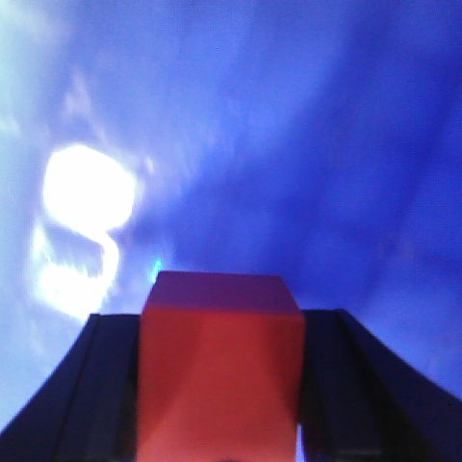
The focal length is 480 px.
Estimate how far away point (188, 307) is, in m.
0.105
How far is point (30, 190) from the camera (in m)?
0.179
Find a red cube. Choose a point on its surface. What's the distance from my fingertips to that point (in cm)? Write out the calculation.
Where the fingertips would meet: at (215, 334), depth ~ 12.0 cm
Red cube: at (221, 362), depth ~ 9.8 cm
Ahead = object depth - fingertip depth = 9.8 - 12.0 = -2.2 cm
Right of the fingertips ~ 0.1 cm
Down from the fingertips ~ 0.0 cm
Total distance = sqrt(ahead**2 + right**2 + down**2) = sqrt((-2.2)**2 + 0.1**2 + 0.0**2) = 2.2 cm
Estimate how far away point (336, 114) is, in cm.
17.9
